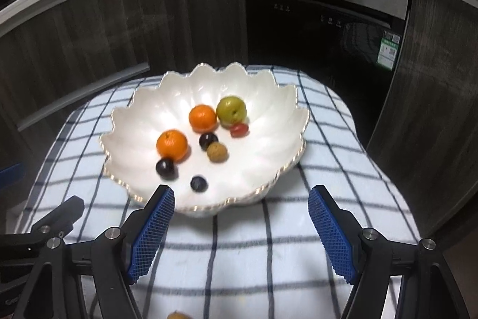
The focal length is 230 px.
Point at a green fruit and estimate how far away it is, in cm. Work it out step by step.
Location: (230, 110)
Endpoints: (217, 114), (245, 105)
Span in the image = sqrt((245 - 217)**2 + (114 - 105)**2) = 29 px
Real span ~ 4.5 cm
Depth = focal length * real span / span in the image = 230 * 4.5 / 29 = 35.7 cm
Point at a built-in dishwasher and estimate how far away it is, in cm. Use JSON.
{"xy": [340, 31], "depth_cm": 49.5}
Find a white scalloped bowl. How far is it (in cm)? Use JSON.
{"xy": [273, 147], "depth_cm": 30.8}
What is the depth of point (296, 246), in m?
0.211
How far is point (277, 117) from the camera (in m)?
0.334
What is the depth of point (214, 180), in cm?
28.0
